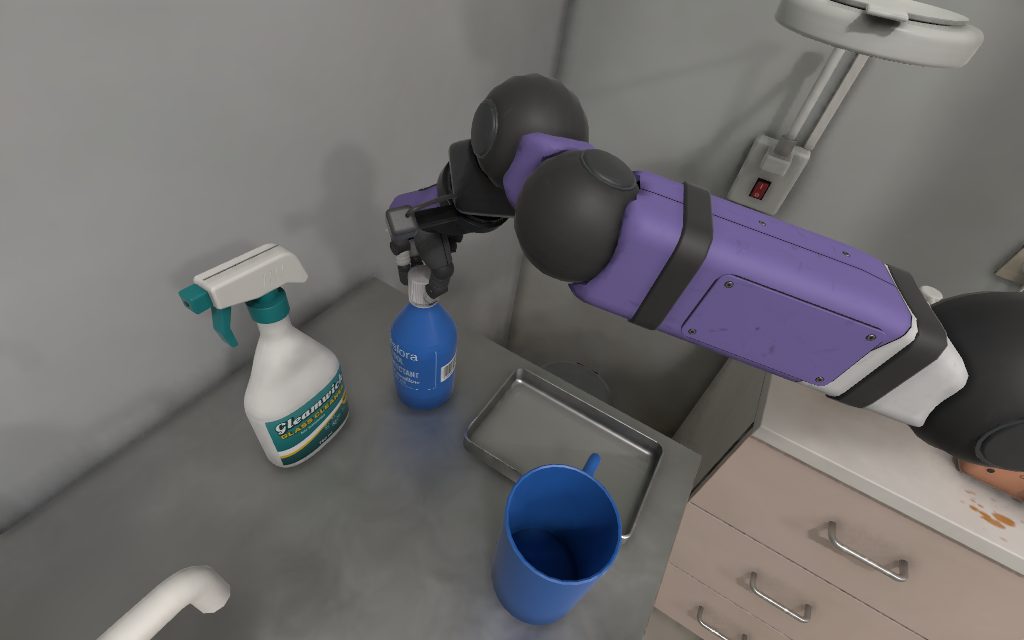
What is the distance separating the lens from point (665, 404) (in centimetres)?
142.2

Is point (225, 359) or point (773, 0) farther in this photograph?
point (773, 0)

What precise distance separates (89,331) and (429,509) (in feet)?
1.236

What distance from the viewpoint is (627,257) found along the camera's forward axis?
9.28 inches

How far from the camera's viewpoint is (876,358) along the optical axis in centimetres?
23.4

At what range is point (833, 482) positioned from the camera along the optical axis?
663mm

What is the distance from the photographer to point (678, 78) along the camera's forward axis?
0.909m

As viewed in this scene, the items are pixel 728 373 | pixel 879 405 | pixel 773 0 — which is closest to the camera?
pixel 879 405

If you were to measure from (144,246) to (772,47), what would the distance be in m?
0.983

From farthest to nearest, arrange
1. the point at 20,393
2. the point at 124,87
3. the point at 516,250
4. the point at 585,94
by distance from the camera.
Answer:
the point at 516,250
the point at 585,94
the point at 20,393
the point at 124,87

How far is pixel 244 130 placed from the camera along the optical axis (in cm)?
47.5

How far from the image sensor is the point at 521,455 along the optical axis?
0.572 metres

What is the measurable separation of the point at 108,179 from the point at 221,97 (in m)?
0.125

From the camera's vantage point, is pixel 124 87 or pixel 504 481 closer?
pixel 124 87

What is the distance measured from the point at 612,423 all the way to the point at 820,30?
46.0 cm

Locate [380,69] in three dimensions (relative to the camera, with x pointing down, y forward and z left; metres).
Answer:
(-0.325, 0.593, 0.171)

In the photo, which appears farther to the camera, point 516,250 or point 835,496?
point 516,250

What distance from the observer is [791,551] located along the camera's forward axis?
0.789 meters

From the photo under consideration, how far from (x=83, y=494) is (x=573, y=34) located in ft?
3.571

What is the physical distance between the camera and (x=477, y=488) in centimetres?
53.8

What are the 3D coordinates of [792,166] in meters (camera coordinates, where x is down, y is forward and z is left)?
(-0.288, 0.858, -0.526)

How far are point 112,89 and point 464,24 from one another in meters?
0.487

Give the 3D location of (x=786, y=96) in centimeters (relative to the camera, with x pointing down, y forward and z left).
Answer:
(-40.8, 83.6, -50.2)
